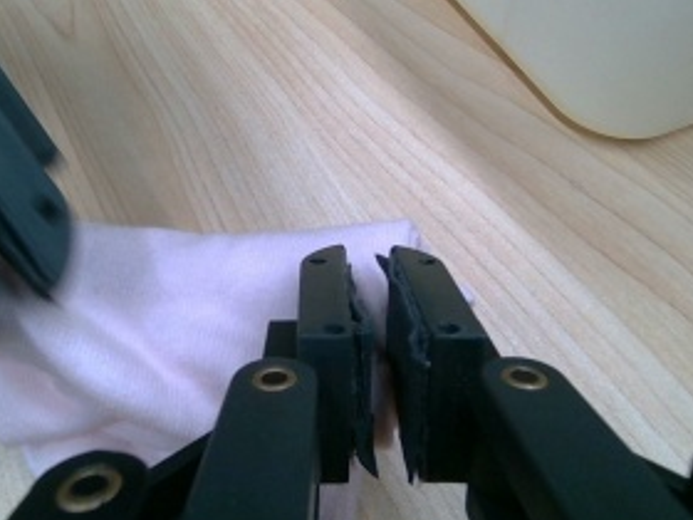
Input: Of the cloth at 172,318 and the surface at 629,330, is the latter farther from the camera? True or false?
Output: True
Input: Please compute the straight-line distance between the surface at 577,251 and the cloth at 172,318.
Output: 0.111 meters
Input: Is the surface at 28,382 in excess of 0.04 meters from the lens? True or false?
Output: True
